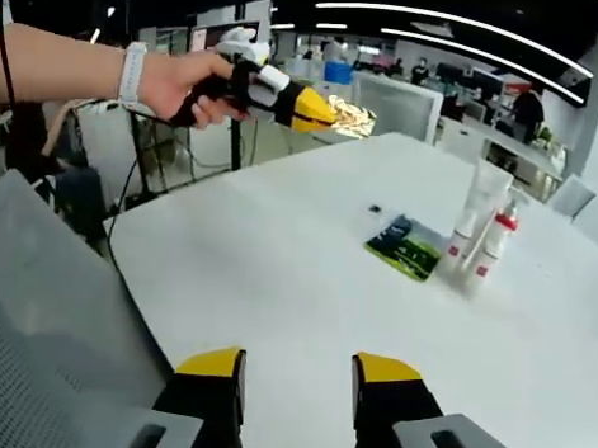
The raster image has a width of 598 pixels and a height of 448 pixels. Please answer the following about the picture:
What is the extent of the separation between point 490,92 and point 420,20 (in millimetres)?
2155

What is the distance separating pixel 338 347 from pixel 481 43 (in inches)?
239.84

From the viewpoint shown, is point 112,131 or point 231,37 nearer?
point 231,37

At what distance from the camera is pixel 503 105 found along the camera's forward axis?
2.971 m

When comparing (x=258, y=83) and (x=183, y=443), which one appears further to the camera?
(x=258, y=83)

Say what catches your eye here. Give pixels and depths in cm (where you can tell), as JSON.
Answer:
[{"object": "white table", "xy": [291, 281], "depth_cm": 34.9}, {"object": "grey mesh chair", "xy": [12, 331]}, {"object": "tall white tube", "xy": [471, 212], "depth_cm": 33.0}]

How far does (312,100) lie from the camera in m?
0.265

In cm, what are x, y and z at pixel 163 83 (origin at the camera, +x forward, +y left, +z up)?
(23.2, 14.4, 15.2)

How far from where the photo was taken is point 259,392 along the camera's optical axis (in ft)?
0.727

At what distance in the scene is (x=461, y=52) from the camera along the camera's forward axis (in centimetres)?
394.1

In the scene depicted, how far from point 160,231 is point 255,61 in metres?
0.302

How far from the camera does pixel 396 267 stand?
38.4 cm

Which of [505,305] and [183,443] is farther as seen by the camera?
[505,305]

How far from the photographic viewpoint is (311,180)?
1.957ft

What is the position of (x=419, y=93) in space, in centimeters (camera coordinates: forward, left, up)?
(101.0, -53.7, 58.5)

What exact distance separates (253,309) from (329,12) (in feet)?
20.267

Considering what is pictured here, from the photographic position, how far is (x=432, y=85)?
14.166 ft

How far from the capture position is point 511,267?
410mm
